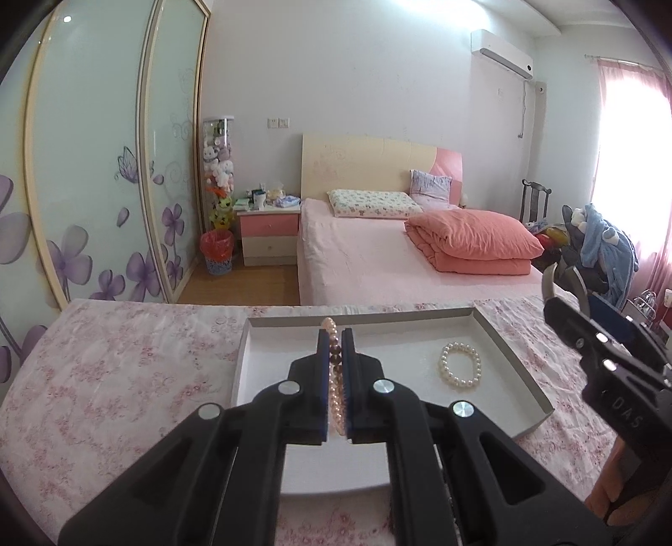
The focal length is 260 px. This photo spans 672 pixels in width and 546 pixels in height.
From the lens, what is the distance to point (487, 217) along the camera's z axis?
1.204m

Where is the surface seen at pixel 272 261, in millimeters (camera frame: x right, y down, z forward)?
(-483, -100, 1953)

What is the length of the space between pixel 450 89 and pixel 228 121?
1.969 m

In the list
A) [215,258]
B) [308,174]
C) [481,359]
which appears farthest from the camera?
[308,174]

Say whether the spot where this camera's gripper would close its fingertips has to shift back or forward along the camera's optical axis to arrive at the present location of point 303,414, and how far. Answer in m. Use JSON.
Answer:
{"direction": "back", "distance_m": 0.065}

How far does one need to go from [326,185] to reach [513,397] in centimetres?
200.2

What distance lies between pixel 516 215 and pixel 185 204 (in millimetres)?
3390

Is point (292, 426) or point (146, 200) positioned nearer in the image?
point (292, 426)

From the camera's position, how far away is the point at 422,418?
0.190 feet

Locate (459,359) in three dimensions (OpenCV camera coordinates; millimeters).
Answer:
(162, 112, 296)

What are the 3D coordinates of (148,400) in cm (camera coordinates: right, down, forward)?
(-20.4, 13.9, 20.2)

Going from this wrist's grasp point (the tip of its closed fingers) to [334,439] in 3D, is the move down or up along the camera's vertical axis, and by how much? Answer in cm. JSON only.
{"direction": "down", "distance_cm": 11.7}

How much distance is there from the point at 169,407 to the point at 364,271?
0.980 metres

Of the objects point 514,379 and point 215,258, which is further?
point 215,258

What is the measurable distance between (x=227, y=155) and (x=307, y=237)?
3.171 feet

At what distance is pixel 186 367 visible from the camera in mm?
255

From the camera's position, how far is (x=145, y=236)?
44.94 inches

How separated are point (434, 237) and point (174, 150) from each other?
5.614ft

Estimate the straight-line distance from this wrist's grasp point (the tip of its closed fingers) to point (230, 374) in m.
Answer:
0.192

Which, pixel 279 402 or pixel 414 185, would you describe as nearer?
pixel 279 402

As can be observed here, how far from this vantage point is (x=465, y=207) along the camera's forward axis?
230.0 cm

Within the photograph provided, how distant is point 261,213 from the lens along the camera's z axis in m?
1.767

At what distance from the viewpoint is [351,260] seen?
3.945ft

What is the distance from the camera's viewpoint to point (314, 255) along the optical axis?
1.244m

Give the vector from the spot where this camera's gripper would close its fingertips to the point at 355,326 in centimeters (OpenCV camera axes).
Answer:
(2.6, 3.2, 19.3)

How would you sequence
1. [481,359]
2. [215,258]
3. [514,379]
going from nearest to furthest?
[514,379] < [481,359] < [215,258]

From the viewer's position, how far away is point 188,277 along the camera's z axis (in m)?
1.721
